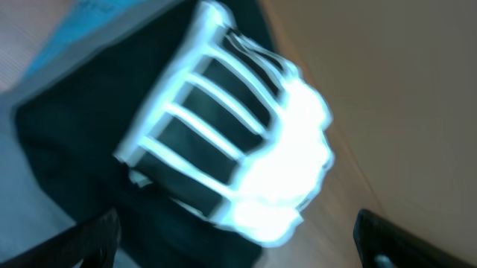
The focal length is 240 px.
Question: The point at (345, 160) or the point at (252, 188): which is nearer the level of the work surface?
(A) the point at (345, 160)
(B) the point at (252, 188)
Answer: A

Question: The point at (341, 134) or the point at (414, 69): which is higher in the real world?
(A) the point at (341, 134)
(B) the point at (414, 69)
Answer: B

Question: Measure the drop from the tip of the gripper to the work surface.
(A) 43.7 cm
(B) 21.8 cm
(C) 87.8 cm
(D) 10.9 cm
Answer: B

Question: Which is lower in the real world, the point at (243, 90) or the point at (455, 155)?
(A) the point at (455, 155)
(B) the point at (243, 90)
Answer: B

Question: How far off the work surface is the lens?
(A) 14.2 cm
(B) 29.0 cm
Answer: B

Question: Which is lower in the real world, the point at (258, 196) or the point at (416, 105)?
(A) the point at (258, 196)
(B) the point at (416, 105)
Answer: A

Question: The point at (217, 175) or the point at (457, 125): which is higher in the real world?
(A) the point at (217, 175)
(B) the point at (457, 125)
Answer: B

